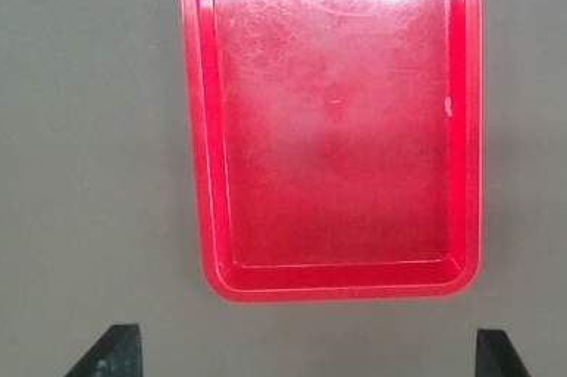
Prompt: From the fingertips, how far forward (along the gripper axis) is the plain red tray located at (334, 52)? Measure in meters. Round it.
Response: 0.39

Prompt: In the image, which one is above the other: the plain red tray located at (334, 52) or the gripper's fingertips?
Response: the plain red tray located at (334, 52)

